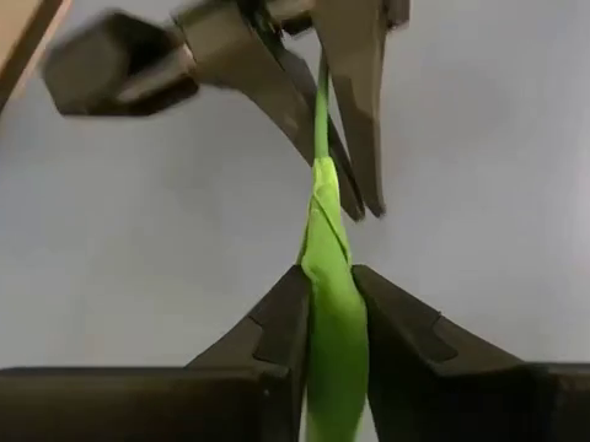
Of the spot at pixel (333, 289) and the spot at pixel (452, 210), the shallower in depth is the spot at pixel (333, 289).
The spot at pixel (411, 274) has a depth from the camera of 18.5 cm.
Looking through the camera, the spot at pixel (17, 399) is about 3.4 cm away.
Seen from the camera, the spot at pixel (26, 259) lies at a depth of 21.7 cm.
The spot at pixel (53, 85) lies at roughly 14.6 cm from the camera.
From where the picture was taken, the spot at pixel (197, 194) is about 21.7 cm away.
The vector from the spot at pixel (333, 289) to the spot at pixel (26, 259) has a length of 20.3 cm.
